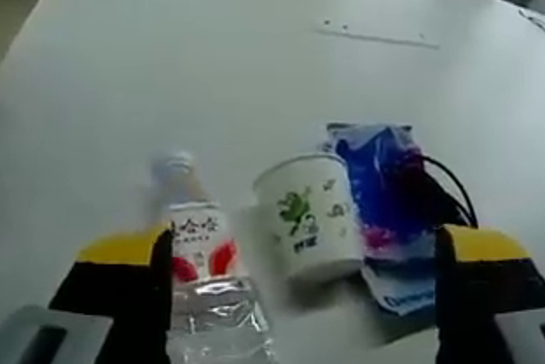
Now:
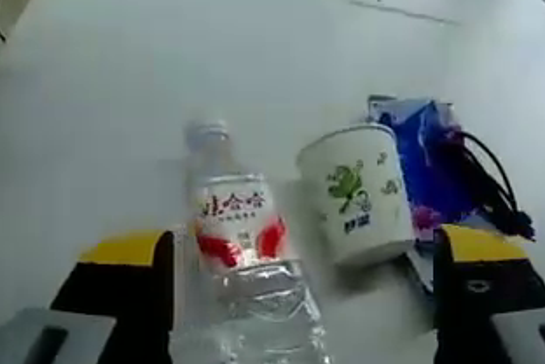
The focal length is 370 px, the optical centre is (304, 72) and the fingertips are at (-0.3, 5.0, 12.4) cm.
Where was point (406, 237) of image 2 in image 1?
[352, 256]
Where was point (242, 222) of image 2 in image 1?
[197, 244]
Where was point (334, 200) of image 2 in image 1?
[285, 223]
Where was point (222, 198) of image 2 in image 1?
[180, 223]
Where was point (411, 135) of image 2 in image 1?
[367, 160]
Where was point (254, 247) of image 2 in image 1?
[207, 266]
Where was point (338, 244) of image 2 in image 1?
[289, 263]
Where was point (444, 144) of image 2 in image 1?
[401, 167]
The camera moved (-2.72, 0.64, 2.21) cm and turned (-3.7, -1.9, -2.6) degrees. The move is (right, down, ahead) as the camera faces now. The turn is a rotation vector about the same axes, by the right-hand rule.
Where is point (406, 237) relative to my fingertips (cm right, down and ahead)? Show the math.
Match in image 1: (352, 256)
Lens distortion: too large to triangulate
Estimated depth ≈ 19.7 cm
Right of the camera ≈ 6.0 cm
Down from the camera ≈ 9.7 cm
From the fingertips = (right, down, depth) - fingertips = (6.0, 9.7, 19.7) - (-0.3, 5.0, 12.4) = (6.3, 4.7, 7.3) cm
If I closed now, would that point be between the fingertips? no
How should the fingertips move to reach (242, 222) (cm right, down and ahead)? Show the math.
Match in image 1: (197, 244)
Lens distortion: too large to triangulate
Estimated depth ≈ 17.2 cm
Right of the camera ≈ -3.1 cm
Down from the camera ≈ 7.5 cm
From the fingertips = (right, down, depth) - fingertips = (-3.1, 7.5, 17.2) - (-0.3, 5.0, 12.4) = (-2.8, 2.5, 4.8) cm
If I closed now, would that point be between the fingertips? no
